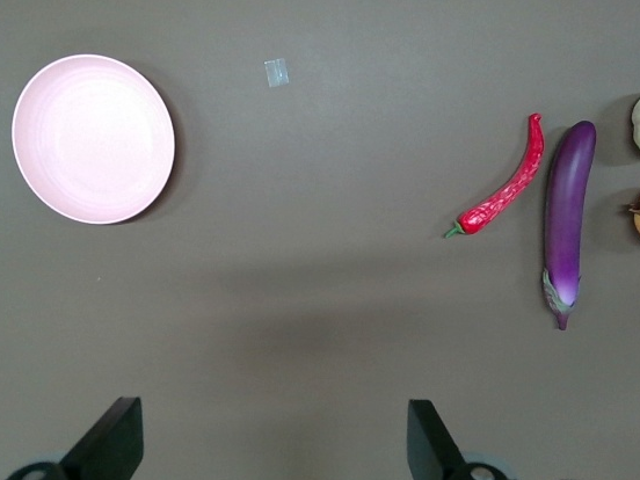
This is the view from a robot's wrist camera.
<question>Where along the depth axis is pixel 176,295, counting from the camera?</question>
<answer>Relative to the camera, pixel 176,295 sits at a depth of 58 cm.</answer>
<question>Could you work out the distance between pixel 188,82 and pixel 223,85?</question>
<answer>The straight-line distance between pixel 188,82 and pixel 223,85 is 4 cm.</answer>
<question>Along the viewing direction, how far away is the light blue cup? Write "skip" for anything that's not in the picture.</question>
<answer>skip</answer>
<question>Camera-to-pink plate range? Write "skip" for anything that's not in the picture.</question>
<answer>Measured from the camera, the pink plate is 54 cm away.</answer>
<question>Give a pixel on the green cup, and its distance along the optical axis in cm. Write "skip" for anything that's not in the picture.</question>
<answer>skip</answer>
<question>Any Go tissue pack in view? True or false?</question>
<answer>False</answer>
